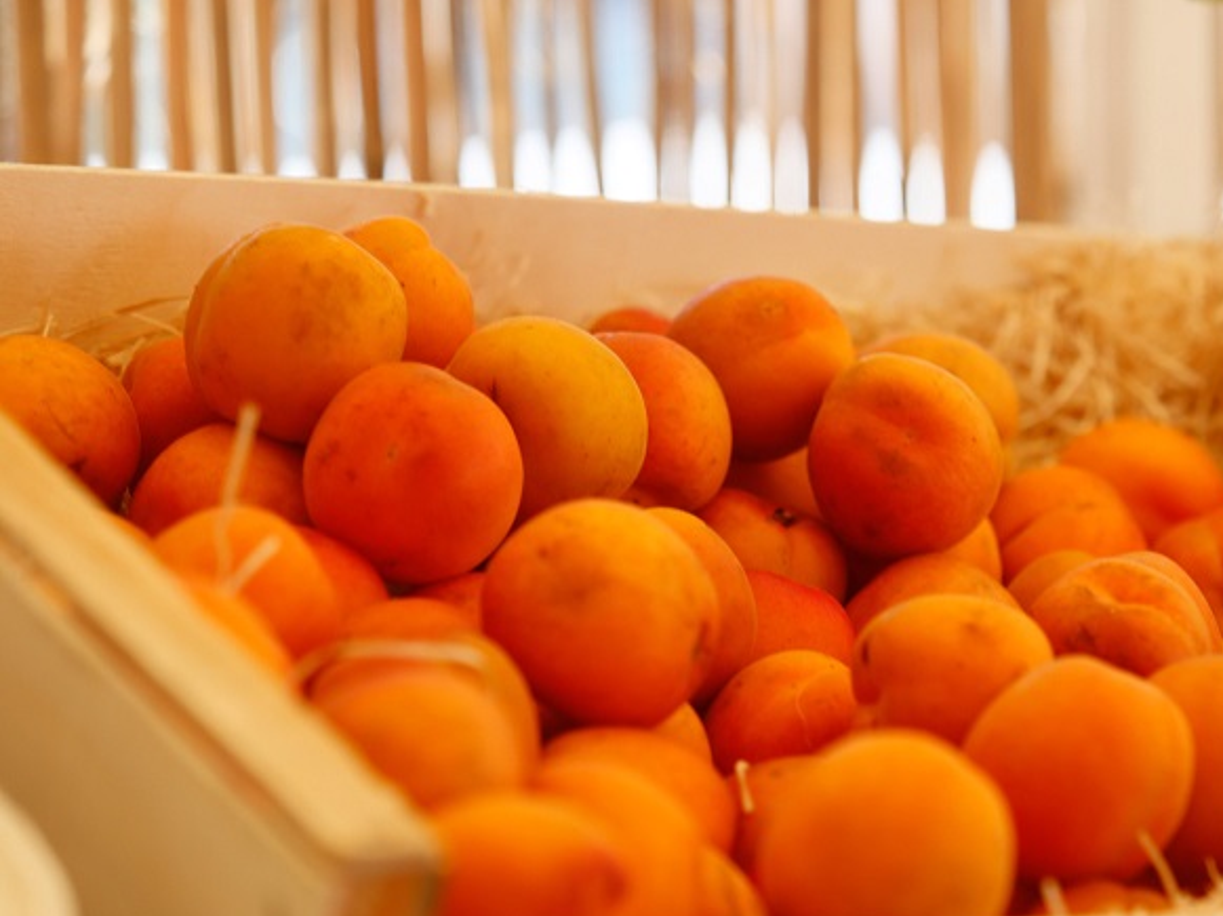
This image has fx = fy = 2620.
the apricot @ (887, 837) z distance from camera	50.9 centimeters
